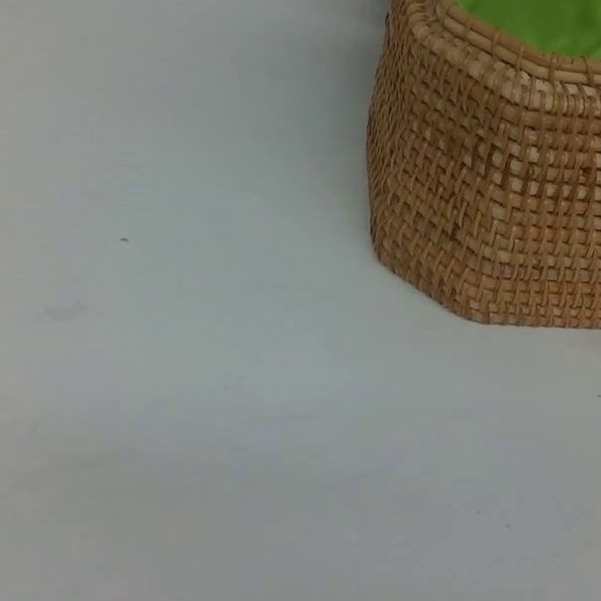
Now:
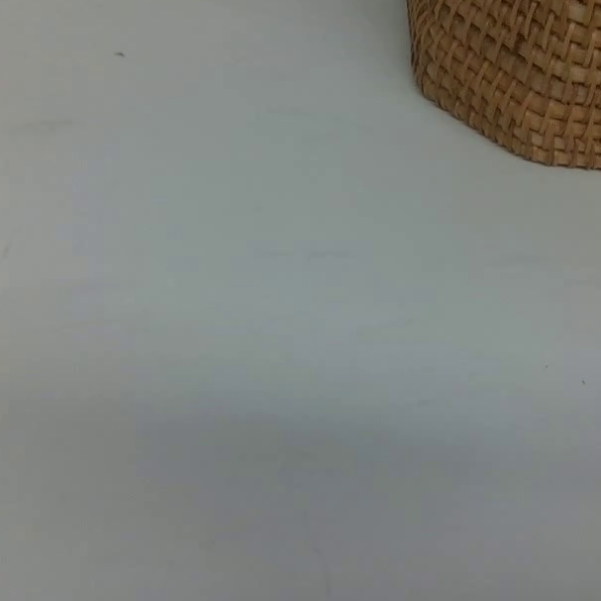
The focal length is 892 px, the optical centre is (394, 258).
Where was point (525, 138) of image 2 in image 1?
[464, 303]
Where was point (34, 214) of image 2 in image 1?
[56, 394]
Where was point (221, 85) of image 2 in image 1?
[209, 263]
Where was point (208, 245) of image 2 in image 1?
[199, 414]
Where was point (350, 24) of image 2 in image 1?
[320, 196]
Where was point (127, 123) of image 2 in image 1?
[131, 304]
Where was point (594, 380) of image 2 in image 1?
[517, 523]
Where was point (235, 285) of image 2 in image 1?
[221, 451]
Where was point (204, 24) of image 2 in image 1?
[195, 204]
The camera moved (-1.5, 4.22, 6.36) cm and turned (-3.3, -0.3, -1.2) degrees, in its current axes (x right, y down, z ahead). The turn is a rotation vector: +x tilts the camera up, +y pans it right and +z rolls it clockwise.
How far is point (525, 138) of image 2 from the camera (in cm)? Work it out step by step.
Same point in image 1: (464, 303)
Lens distortion: small
Corrected for the turn = (464, 303) rotated by (3.3, 0.3, 1.2) degrees = (468, 253)
Shift in y = 253 − 138 = 115 px
Pixels from centre = 253 − 258 = -5 px
Depth = (focal length × move down − pixels from centre × move ahead) ÷ shift = (892 × 4.22 − (-5) × 6.36) ÷ 115 = (3764.24 − (-31.8)) ÷ 115 = 3796.04 ÷ 115 = 33.0 cm
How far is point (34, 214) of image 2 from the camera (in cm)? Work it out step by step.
Same point in image 1: (56, 394)
Lens distortion: small
Corrected for the turn = (56, 394) rotated by (3.3, 0.3, 1.2) degrees = (61, 335)
Shift in y = 335 − 214 = 121 px
Pixels from centre = 335 − 258 = 77 px
Depth = (focal length × move down − pixels from centre × move ahead) ÷ shift = (892 × 4.22 − 77 × 6.36) ÷ 121 = (3764.24 − 489.72) ÷ 121 = 3274.52 ÷ 121 = 27.1 cm
